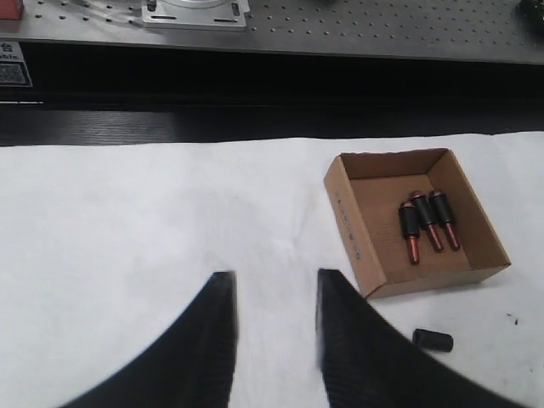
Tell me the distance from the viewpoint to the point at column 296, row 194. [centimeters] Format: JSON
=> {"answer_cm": 48.6}
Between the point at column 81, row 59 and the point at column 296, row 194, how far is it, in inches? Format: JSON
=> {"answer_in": 11.3}
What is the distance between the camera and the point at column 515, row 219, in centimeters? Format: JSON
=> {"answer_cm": 53.4}
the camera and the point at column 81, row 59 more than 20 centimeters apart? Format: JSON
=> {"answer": true}
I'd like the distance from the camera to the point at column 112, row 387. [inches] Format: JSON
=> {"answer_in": 2.6}
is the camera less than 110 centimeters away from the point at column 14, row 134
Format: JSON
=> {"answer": true}
